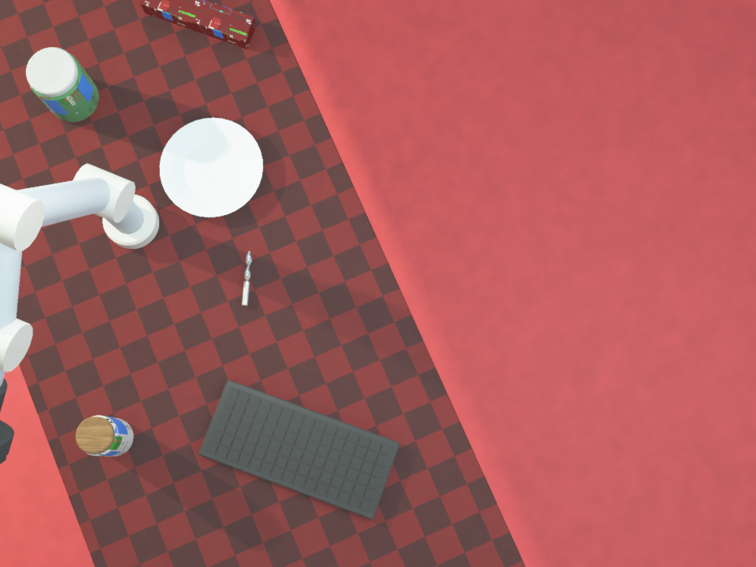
Roughly how far is the keyboard @ (299, 449) from the jar @ (62, 84) in the actual scene? Roughly is fine.
0.7 metres
What's the camera's distance to the keyboard @ (299, 449)? Roughly is fine.
1.6 metres
What is the depth value of the point at (476, 440)? Roughly is fine.
2.3 metres
how far is it the point at (730, 117) to the point at (241, 204)
Roughly is fine.
1.4 metres
Can you tell how far the jar @ (62, 84) is from the camera? Roughly is fine.
1.6 metres
Of the two, the point at (241, 204) and the point at (3, 278), which one is farther back?
the point at (241, 204)
Of the two, the point at (335, 235) and the point at (730, 117), which is closest to the camera?
the point at (335, 235)
What is the depth value of the point at (75, 443)? Roughly is fine.
1.6 metres
